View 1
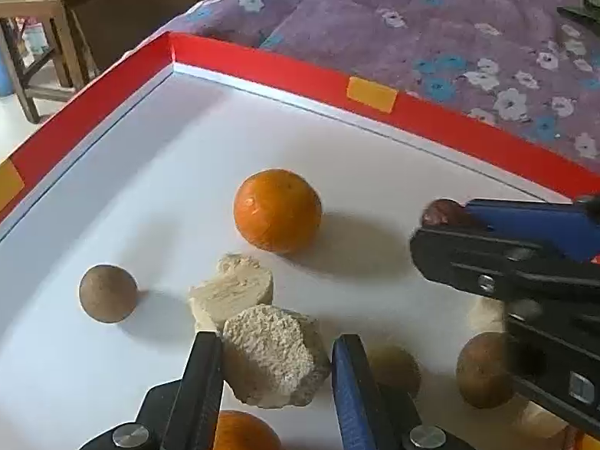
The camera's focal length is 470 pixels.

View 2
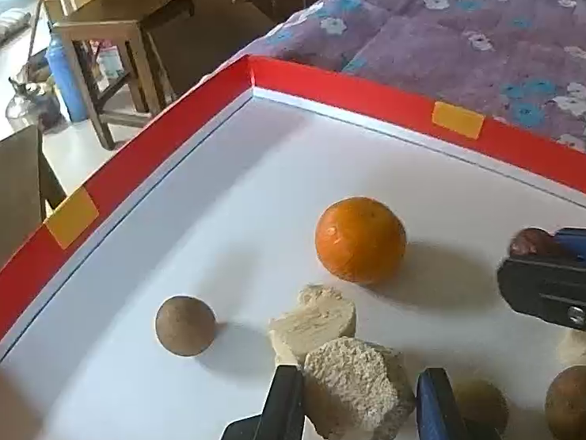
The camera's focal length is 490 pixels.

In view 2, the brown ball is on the left.
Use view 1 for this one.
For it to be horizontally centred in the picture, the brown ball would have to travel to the right.
